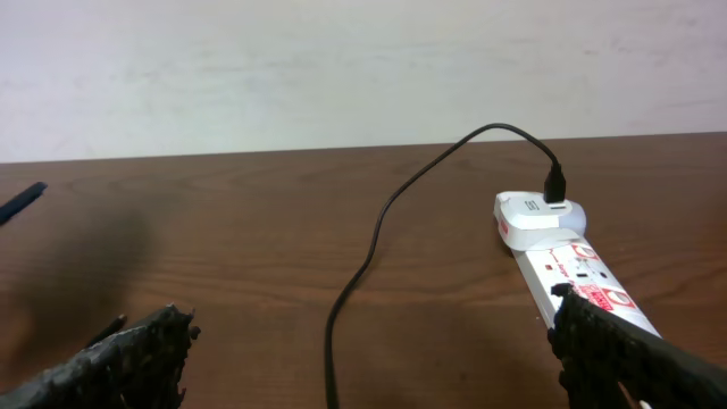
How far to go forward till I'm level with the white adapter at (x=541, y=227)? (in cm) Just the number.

21.0

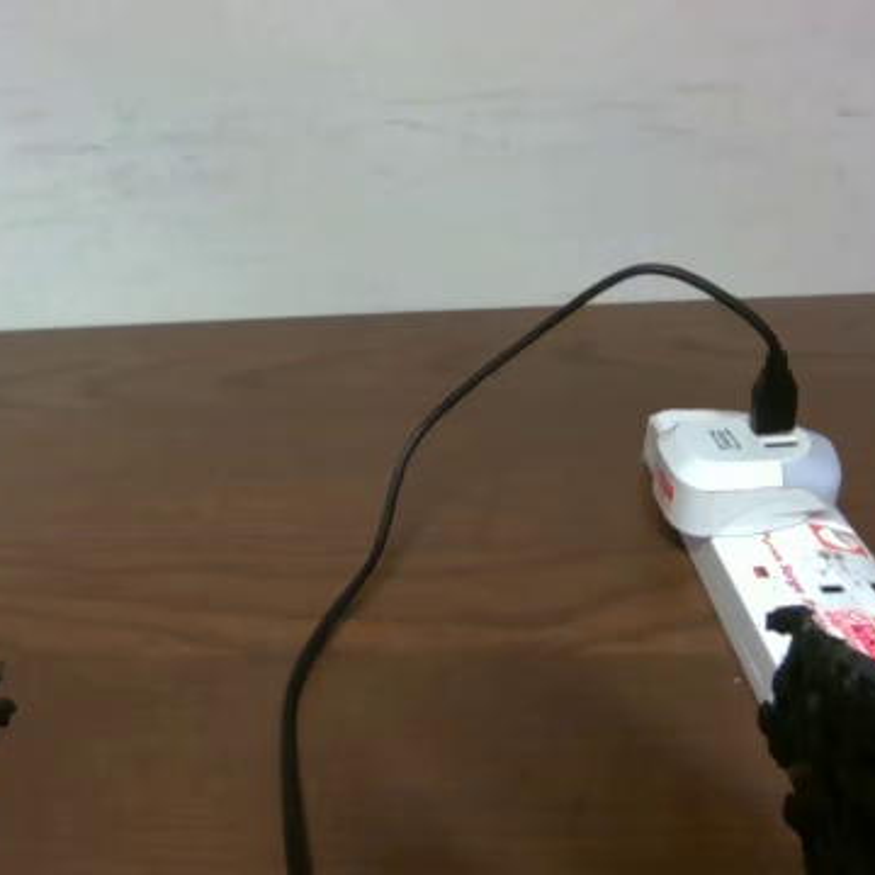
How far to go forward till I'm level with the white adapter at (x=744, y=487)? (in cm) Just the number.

21.1

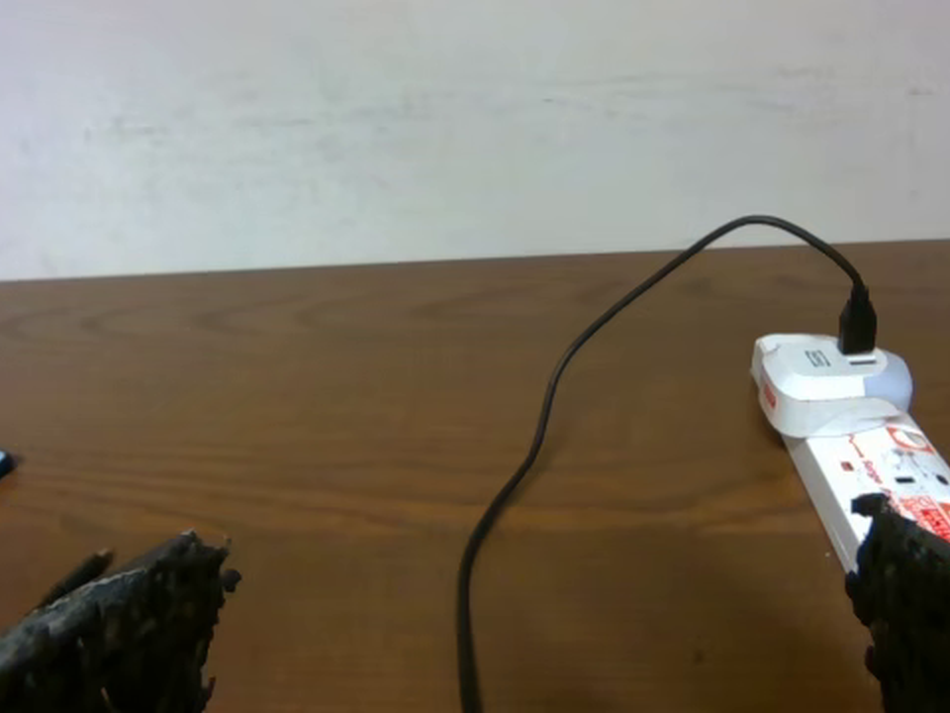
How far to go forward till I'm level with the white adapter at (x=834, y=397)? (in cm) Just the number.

21.1

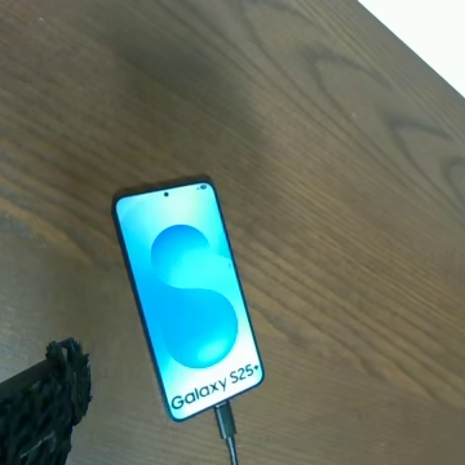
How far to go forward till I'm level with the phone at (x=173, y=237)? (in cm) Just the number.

19.0

